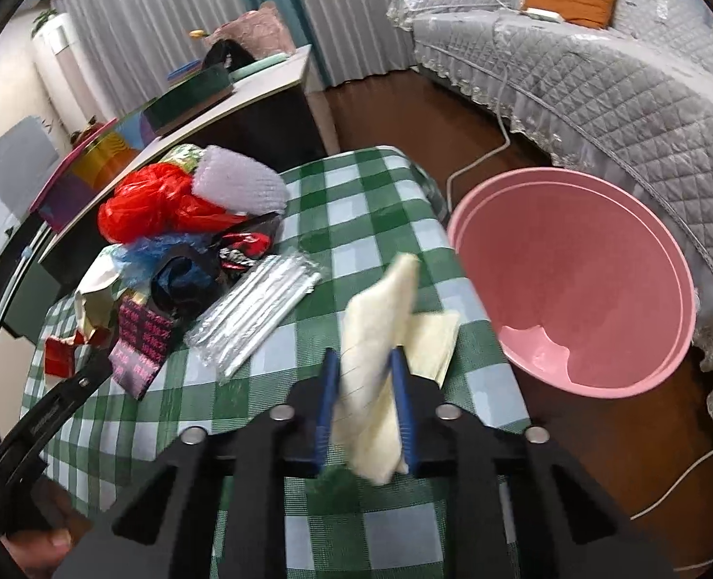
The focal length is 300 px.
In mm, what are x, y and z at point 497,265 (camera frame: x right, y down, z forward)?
(167, -28, 322)

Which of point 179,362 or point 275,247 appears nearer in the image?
point 179,362

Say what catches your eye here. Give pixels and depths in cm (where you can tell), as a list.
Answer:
- pink bin [576,278]: 31.8 cm
- cream paper wrapper [376,351]: 12.0 cm
- grey quilted sofa [629,96]

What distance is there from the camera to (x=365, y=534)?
0.100m

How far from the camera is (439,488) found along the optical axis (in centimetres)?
10.6

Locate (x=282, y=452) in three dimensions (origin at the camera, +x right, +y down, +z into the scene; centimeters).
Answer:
(-1.9, 4.0, 6.4)

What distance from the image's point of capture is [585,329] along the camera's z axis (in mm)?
333

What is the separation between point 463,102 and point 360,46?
1.038m

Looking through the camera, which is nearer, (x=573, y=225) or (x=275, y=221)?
(x=275, y=221)

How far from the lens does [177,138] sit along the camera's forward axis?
0.848ft

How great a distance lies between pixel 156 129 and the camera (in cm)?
31.0

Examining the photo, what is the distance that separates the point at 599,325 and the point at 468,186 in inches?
20.68

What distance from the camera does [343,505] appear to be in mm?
112

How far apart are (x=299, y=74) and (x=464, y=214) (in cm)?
24.1

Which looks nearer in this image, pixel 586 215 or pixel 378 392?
pixel 378 392

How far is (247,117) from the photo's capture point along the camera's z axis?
0.851ft

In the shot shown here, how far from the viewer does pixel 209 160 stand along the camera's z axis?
7.90 inches

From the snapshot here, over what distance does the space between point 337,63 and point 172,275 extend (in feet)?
6.914
